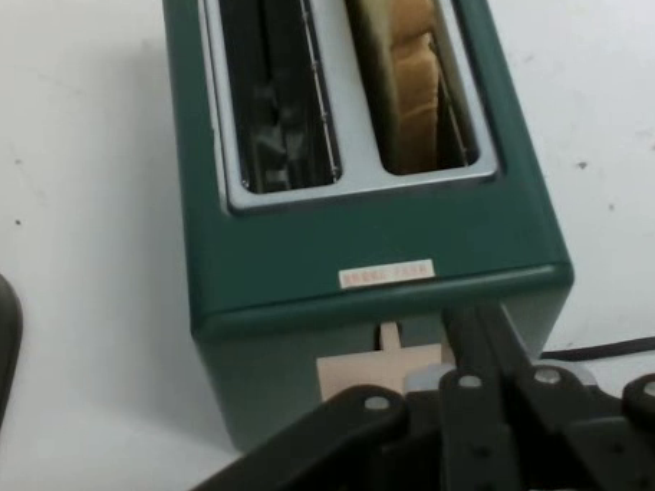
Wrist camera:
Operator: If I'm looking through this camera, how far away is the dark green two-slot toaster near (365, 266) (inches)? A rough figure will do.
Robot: 11
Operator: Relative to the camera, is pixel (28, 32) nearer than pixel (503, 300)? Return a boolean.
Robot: false
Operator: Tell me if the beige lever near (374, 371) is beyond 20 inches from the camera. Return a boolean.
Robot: false
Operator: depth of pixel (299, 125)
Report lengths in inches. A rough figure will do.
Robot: 18
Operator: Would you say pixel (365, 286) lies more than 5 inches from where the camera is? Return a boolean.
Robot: true
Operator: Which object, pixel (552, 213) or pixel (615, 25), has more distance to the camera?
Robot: pixel (615, 25)
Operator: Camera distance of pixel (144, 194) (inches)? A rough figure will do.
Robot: 19
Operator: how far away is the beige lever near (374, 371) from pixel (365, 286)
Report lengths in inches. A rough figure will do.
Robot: 1
